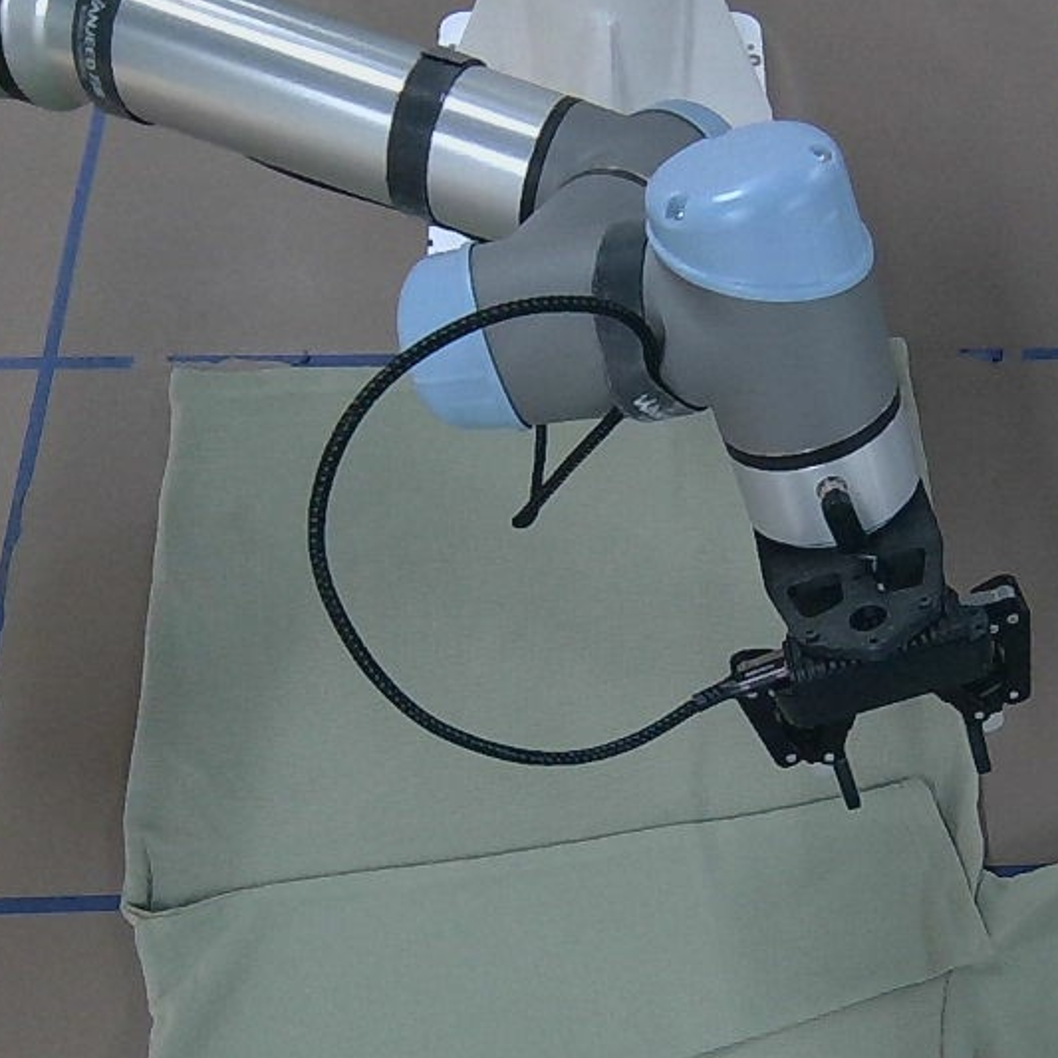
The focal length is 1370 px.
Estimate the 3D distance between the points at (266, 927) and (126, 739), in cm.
15.9
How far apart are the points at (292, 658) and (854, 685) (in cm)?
47.5
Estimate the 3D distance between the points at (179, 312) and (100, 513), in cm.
17.8
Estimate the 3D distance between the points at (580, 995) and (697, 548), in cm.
31.4
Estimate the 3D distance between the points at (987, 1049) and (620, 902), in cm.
23.0
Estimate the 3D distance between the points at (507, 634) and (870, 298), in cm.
44.4
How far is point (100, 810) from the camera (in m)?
0.840
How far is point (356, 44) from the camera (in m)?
0.634
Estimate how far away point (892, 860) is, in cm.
84.5
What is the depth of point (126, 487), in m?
0.933
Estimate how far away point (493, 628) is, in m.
0.889
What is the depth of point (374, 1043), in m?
0.785
